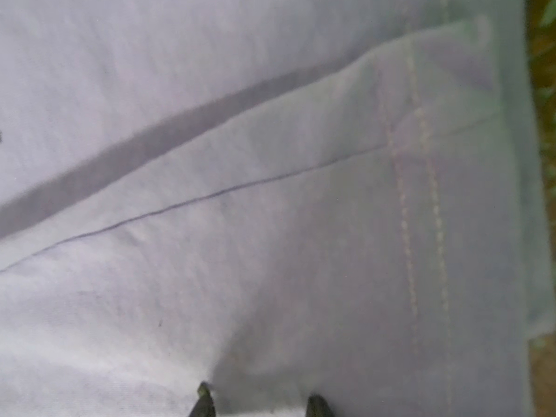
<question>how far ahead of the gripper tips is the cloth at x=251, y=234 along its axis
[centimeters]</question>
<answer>Close to 1.3 cm.</answer>
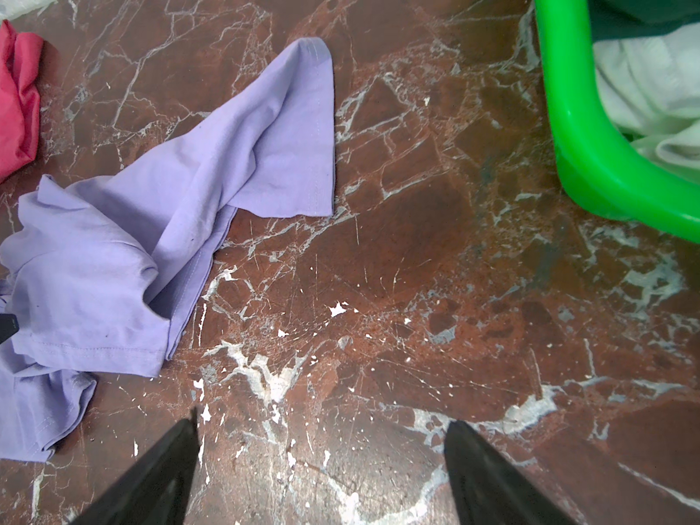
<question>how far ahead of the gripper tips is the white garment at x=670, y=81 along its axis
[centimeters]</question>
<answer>Close to 11.6 cm.</answer>
